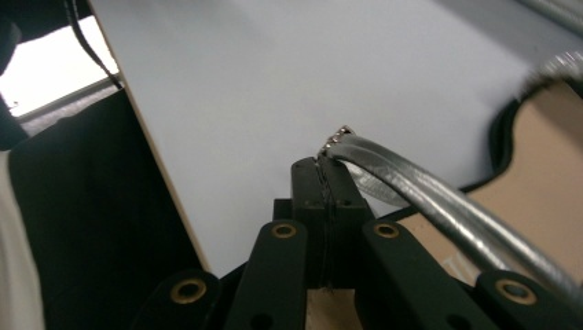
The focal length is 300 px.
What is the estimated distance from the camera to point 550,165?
0.15 meters

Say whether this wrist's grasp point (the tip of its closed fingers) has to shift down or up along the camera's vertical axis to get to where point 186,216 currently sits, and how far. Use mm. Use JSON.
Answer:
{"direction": "down", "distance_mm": 21}

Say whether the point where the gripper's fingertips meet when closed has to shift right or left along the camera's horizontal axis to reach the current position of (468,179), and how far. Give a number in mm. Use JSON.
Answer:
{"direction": "right", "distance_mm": 86}

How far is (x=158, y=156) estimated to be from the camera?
0.593 feet

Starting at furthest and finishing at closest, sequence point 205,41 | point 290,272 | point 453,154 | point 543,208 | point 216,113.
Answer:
point 205,41
point 216,113
point 453,154
point 543,208
point 290,272

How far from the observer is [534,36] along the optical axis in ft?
0.67

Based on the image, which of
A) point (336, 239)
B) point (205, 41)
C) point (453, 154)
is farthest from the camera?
point (205, 41)

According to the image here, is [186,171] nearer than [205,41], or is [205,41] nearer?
[186,171]

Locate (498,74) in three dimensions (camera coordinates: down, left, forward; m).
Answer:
(-0.058, -0.133, 0.191)

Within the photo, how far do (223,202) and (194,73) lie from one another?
0.10 meters

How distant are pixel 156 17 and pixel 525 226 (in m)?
0.28

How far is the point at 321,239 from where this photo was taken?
3.16 inches

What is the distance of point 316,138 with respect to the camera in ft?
0.58

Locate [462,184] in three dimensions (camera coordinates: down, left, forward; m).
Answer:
(0.011, -0.091, 0.158)

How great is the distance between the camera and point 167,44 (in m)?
0.23

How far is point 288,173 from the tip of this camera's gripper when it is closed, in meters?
0.06

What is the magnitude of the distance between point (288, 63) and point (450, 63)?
0.11 m

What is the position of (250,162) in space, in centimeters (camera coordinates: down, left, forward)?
(-0.1, 2.3, 17.3)

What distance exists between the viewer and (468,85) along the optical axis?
18.8cm

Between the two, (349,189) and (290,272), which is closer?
(290,272)

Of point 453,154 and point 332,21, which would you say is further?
point 332,21

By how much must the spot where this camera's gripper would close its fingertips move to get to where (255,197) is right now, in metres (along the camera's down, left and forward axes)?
(0.011, 0.028, 0.050)

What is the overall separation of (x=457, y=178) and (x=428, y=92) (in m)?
0.06

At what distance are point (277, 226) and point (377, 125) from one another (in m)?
0.12

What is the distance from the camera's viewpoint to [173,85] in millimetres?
205

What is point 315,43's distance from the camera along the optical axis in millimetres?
215

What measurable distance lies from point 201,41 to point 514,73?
8.51 inches
